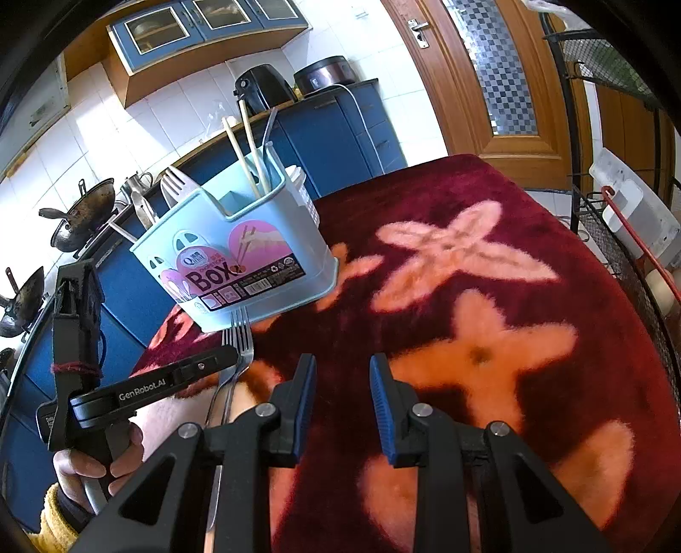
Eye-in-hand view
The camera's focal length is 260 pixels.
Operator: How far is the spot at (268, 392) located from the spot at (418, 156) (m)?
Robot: 1.618 metres
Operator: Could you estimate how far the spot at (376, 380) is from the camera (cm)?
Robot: 10.8 centimetres
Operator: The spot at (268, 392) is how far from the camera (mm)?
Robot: 172 millimetres
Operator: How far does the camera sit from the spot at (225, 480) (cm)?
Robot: 4.8 centimetres
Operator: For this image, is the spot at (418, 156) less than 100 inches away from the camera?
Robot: yep
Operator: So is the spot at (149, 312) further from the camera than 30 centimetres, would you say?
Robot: yep
